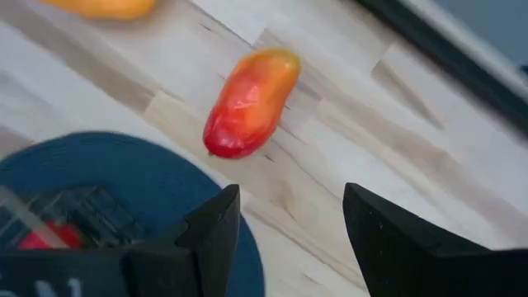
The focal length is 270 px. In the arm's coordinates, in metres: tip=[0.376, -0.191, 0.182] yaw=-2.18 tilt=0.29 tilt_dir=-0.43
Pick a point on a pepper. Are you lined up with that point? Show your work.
Pepper: pixel (249, 102)
Going straight down, the gripper lands at: (286, 154)
Error right in the image ~ -0.035 m
Error up in the image ~ 0.051 m
Image right, in the arm's axes = (cos(yaw), sin(yaw)) = (cos(-2.18), sin(-2.18)) = (-0.572, -0.820)
Image up, in the arm's axes = (-sin(yaw), cos(yaw)) = (0.820, -0.572)
Move = error right * image right + error up * image up = -0.035 * (-0.572, -0.820) + 0.051 * (0.820, -0.572) = (0.062, 0.000) m
New position = tip + move = (0.376, -0.191) + (0.062, 0.000) = (0.438, -0.191) m
Distance to move = sqrt(0.062**2 + 0.000**2) = 0.062 m
Lined up (within 0.02 m)? 0.062 >= 0.02, so no
